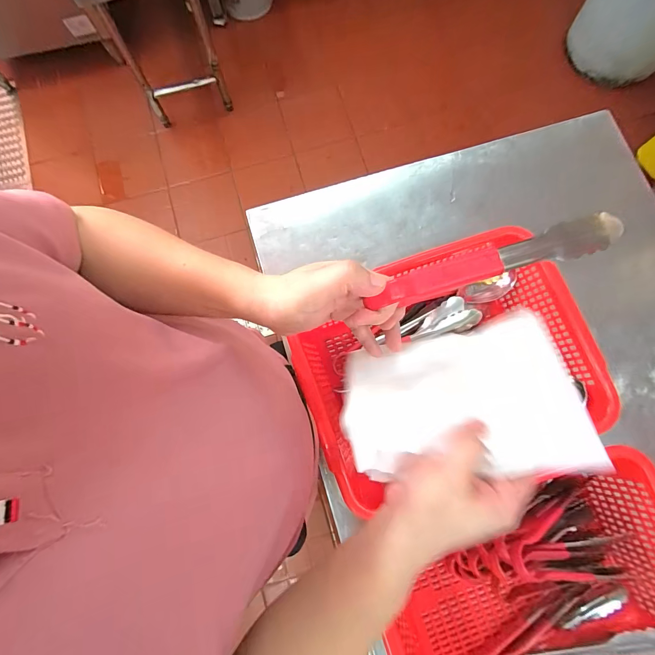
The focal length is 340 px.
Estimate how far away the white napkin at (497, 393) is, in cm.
29.9
